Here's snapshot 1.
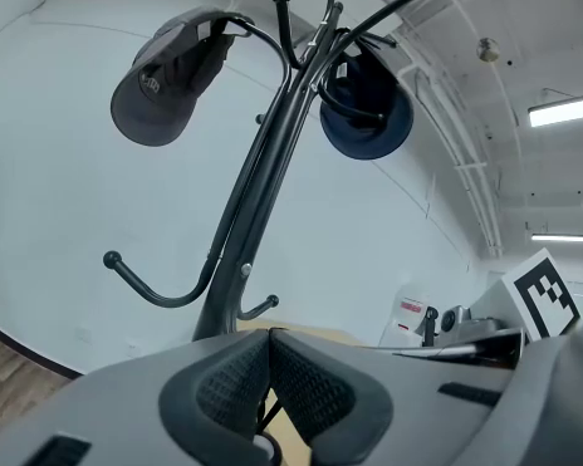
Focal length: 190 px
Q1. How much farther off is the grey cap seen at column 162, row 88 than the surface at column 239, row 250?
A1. The grey cap seen at column 162, row 88 sits 0.039 m further back.

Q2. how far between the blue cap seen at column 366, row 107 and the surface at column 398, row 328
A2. I get 2.017 m.

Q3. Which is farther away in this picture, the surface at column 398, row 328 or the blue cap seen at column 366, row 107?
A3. The surface at column 398, row 328, I'd say.

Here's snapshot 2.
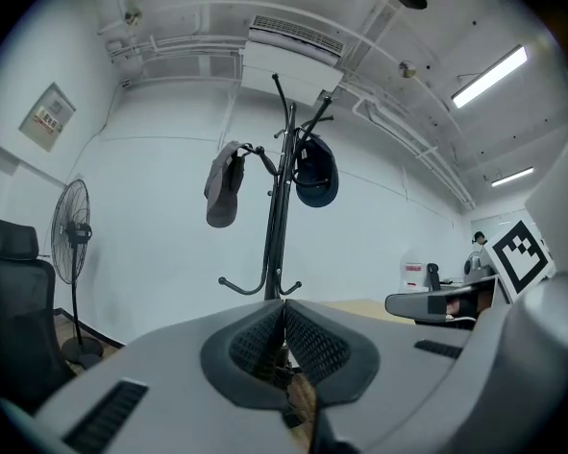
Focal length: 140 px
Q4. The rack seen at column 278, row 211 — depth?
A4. Around 0.404 m.

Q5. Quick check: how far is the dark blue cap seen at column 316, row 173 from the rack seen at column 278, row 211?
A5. Roughly 0.216 m in a straight line.

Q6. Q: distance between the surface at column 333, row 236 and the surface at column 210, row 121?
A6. Close to 1.824 m.

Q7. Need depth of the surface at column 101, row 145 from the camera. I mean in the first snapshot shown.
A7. The camera is 0.660 m from the surface at column 101, row 145.

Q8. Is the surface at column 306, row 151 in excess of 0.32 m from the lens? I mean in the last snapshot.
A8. yes

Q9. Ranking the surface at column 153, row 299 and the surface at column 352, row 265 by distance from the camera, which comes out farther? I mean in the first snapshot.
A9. The surface at column 352, row 265 is the more distant one.

